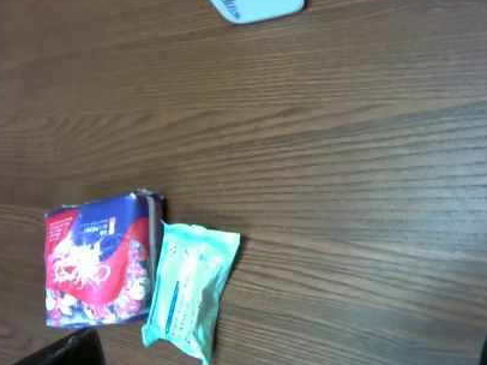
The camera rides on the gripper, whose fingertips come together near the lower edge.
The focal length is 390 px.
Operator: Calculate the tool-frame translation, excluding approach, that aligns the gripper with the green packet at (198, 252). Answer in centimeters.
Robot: 8.7cm to the left, 12.1cm down
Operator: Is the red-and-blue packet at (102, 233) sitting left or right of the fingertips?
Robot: Left
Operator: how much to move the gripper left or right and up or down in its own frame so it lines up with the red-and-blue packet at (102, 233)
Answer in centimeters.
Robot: 18.3cm to the left, 10.9cm down
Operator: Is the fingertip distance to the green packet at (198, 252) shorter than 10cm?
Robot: No
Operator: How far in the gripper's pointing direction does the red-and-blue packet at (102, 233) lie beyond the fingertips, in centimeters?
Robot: Approx. 25.9cm
